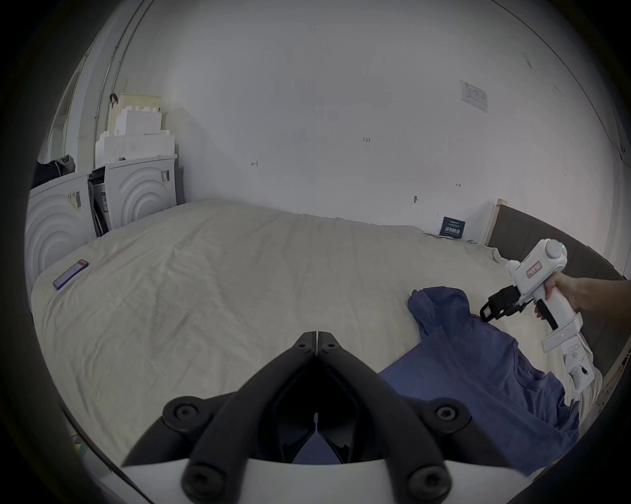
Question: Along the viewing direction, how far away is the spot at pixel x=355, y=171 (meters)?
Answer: Depth: 0.994m.

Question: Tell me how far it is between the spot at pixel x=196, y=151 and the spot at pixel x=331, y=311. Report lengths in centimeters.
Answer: About 140.6cm apart.

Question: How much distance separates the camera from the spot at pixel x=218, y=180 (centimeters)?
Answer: The camera is 113.4cm from the spot at pixel x=218, y=180.

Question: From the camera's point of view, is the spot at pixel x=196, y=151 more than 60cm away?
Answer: yes

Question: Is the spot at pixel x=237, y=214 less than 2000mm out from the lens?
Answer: yes

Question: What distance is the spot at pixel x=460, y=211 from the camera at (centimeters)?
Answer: 95.9cm, roughly.

